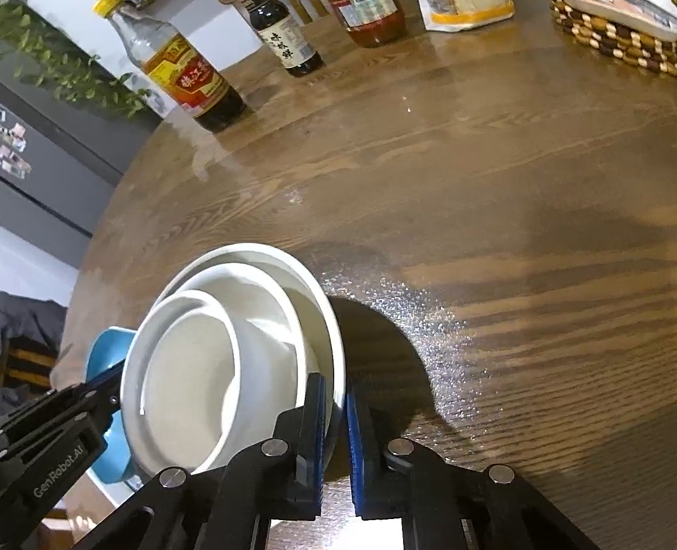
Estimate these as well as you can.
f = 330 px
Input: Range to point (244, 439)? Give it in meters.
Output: Looks like 0.105 meters.
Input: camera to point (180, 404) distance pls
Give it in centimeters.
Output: 14.8 centimeters.
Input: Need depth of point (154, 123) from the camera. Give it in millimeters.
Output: Roughly 1223 millimeters from the viewpoint.
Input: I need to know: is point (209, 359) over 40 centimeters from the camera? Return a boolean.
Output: False
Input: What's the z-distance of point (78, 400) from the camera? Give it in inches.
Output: Maybe 5.1 inches.
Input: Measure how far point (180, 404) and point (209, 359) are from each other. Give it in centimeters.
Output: It comes to 3.0 centimeters.
